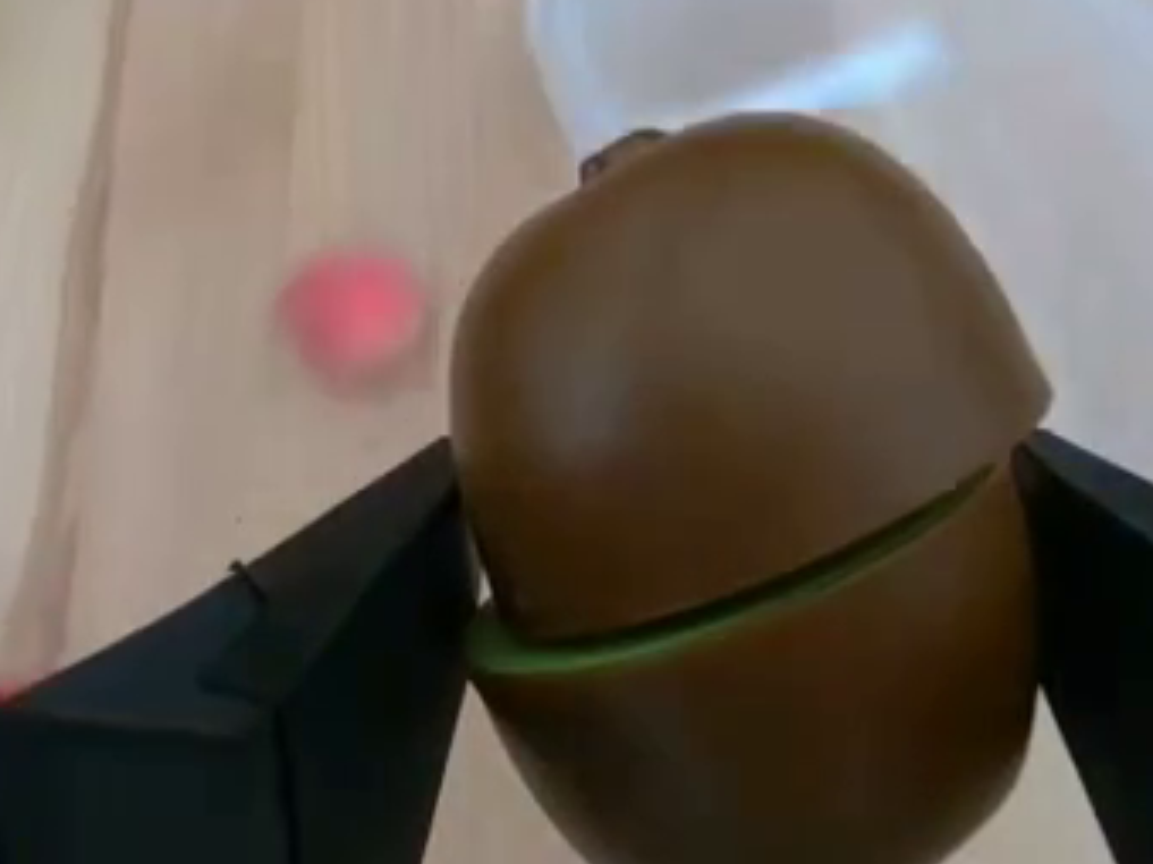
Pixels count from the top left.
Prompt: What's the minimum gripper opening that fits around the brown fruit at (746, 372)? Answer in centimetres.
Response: My estimate is 4.8 cm.

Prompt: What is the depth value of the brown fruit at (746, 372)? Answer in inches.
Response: 3.3 in or so.

